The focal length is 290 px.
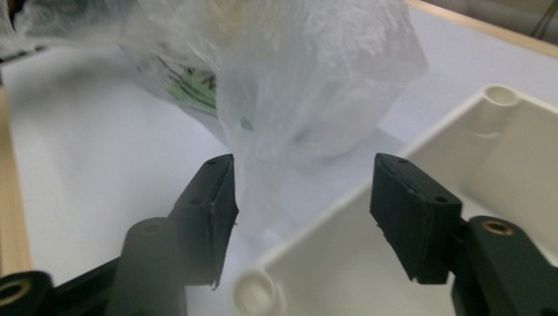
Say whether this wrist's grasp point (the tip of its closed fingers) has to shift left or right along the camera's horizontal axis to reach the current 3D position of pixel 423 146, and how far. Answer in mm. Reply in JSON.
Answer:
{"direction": "right", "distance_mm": 69}

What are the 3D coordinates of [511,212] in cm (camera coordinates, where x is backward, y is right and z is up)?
(-19.5, 16.0, -3.8)

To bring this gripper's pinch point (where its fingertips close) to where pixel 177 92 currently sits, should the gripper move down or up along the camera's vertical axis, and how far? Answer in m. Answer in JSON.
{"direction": "up", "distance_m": 0.079}

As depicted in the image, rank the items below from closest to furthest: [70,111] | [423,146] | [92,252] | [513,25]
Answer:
[423,146]
[92,252]
[70,111]
[513,25]

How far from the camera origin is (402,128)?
0.263 m

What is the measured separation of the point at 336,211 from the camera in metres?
0.133

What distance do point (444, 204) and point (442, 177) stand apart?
15.8 centimetres

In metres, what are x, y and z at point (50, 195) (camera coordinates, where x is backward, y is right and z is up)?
(-0.261, -0.209, -0.035)

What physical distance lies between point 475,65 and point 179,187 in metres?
0.329

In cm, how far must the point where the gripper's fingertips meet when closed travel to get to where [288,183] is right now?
12.7

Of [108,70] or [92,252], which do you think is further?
[108,70]

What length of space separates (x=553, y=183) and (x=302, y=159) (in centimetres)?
16.5

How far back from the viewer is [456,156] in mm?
192

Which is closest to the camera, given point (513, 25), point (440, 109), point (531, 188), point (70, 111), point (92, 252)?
point (531, 188)

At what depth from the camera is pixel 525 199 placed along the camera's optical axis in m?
0.184

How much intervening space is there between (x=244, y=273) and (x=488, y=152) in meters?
0.177

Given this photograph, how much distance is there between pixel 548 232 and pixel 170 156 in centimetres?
29.3

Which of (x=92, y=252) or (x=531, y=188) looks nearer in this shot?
(x=531, y=188)

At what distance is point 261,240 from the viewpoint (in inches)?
8.32

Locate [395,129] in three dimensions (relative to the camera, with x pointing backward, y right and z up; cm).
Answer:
(-26.3, 10.8, 2.6)

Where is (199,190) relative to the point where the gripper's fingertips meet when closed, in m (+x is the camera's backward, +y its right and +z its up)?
(0.035, -0.030, -0.002)

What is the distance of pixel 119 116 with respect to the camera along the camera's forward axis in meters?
0.319

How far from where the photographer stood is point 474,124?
0.174 m

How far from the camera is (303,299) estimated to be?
0.178 metres

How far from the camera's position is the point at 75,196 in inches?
10.10

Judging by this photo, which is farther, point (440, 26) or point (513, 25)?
point (513, 25)

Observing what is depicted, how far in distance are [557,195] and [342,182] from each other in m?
0.131
